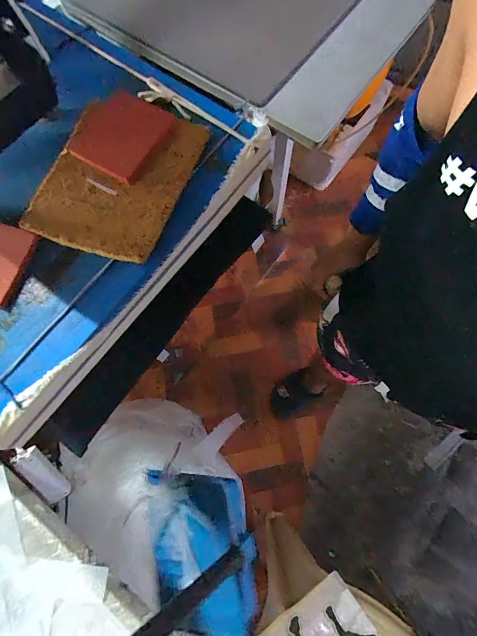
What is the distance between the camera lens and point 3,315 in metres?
0.305

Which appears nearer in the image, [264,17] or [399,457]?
[264,17]

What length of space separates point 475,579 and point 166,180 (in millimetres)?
1628

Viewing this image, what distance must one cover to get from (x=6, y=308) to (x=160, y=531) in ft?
2.083

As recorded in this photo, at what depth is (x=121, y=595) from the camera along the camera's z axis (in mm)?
469

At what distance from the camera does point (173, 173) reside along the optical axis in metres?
0.334

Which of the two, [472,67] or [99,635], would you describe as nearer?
[472,67]

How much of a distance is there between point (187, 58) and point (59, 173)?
3.312 ft

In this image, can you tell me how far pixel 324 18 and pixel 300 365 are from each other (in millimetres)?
1194

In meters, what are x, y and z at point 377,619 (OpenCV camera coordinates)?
(0.299, 0.648, 0.727)

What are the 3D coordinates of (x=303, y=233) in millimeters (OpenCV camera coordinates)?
(284, -376, 1453)

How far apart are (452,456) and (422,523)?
278 millimetres

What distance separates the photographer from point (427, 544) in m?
1.235

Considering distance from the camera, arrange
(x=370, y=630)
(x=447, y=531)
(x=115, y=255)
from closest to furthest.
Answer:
(x=115, y=255) → (x=370, y=630) → (x=447, y=531)

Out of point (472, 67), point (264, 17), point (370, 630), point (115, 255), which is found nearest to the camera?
point (472, 67)

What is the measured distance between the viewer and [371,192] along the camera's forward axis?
480 millimetres

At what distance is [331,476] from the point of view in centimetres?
127.8

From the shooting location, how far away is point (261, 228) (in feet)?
4.533

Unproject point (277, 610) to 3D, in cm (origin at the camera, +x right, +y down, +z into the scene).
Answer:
(8.2, 62.2, 71.8)

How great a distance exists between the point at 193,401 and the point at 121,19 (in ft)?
3.838

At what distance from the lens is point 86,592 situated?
459mm

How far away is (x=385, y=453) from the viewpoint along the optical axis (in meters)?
1.312

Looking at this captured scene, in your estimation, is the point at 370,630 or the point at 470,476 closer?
the point at 370,630
